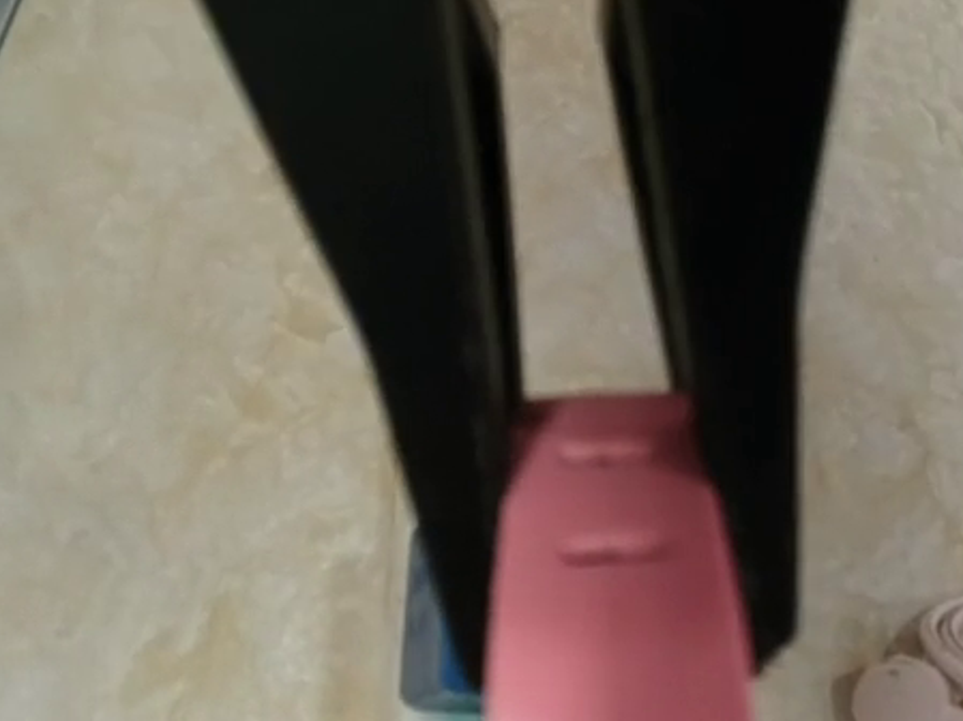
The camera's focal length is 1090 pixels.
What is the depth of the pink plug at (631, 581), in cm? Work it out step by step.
True size: about 1.6 cm
Edges: (494, 581), (736, 581)
Apparent size = 736 - 494 = 242 px
Depth = focal length * true size / apparent size = 1090 * 1.6 / 242 = 7.2 cm
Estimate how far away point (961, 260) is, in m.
0.544
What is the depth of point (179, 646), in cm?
32.8
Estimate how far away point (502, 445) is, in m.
0.081
